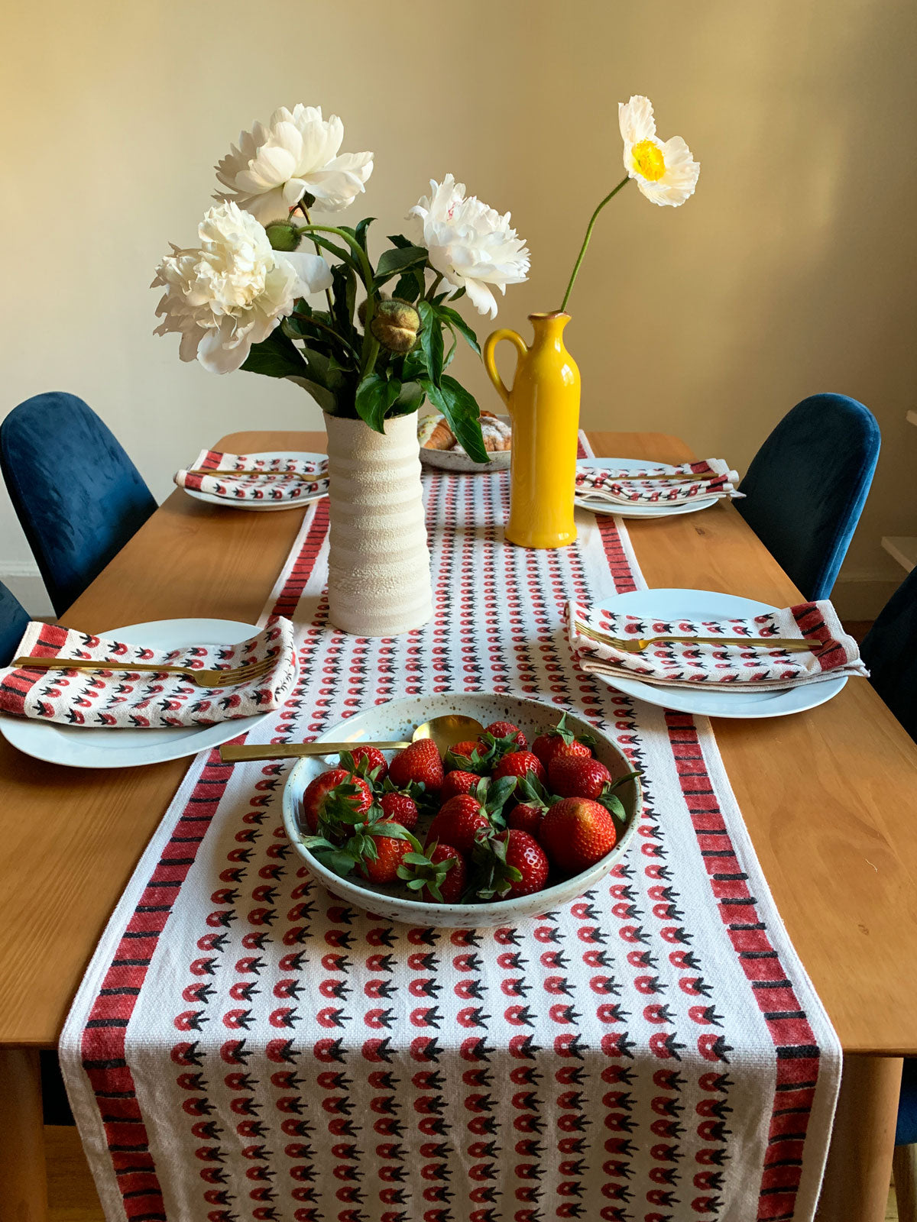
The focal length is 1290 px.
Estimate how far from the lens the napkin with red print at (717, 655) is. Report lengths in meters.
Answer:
~1.19 m
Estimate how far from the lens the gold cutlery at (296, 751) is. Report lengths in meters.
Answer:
~1.03 m
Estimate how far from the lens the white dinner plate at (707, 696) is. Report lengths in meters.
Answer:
~1.14 m
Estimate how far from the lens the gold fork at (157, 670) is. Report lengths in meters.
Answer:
~1.18 m
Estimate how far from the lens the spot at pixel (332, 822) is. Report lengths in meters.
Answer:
~0.91 m
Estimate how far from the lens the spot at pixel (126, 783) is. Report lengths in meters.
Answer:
~1.06 m
